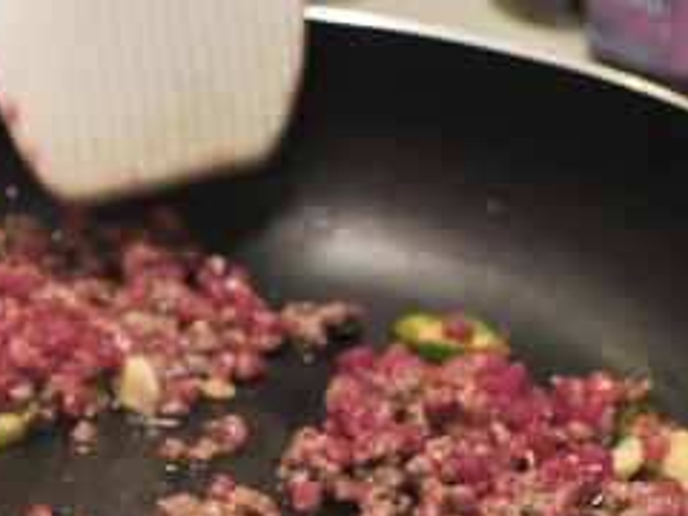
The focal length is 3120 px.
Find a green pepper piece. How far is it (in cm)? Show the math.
Location: (440, 339)
Opposite edges: (391, 331), (505, 342)
Apparent span = sqrt((505 - 391)**2 + (342 - 331)**2) = 115 px
True span ~ 2.1 cm
Depth = focal length * true span / apparent span = 3120 * 2.1 / 115 = 57.0 cm
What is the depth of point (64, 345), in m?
0.548
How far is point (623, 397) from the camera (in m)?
0.534
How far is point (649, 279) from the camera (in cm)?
55.5
